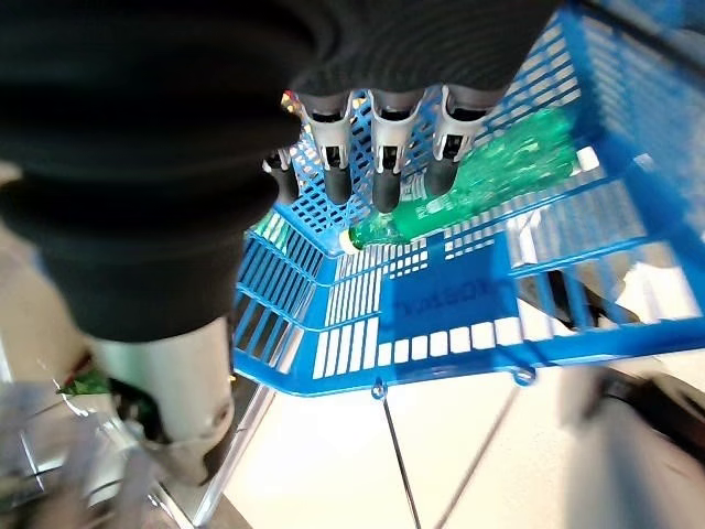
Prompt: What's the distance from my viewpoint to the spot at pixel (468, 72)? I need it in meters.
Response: 0.080

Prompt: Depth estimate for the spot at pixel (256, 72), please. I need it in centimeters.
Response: 5.6

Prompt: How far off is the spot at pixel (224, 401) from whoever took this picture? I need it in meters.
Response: 0.120

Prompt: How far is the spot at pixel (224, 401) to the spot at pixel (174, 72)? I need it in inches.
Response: 4.0

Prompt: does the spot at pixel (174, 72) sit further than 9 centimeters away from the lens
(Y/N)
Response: N

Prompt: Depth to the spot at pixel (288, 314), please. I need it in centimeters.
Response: 42.1

